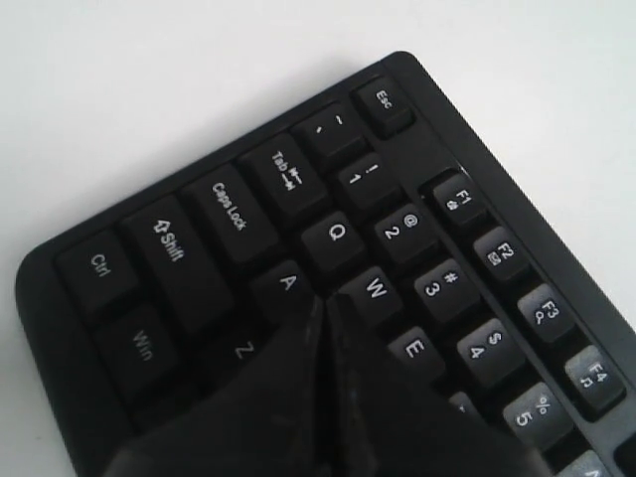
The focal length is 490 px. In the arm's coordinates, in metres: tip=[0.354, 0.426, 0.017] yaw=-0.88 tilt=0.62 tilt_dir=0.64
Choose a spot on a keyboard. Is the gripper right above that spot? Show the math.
Keyboard: pixel (368, 194)
Spot straight below the gripper: (321, 356)
Offset right in the image ~ 0.013 m
Offset up in the image ~ 0.046 m
Image right, in the arm's axes = (cos(yaw), sin(yaw)) = (cos(-0.88), sin(-0.88)) = (0.637, -0.771)
Image up, in the arm's axes = (-sin(yaw), cos(yaw)) = (0.771, 0.637)
Move = offset right * image right + offset up * image up = 0.013 * (0.637, -0.771) + 0.046 * (0.771, 0.637) = (0.044, 0.019) m
Target = tip + move = (0.354, 0.426) + (0.044, 0.019) = (0.398, 0.445) m
Distance to move = sqrt(0.044**2 + 0.019**2) = 0.048 m
Lined up (within 0.02 m)? 0.048 >= 0.02, so no
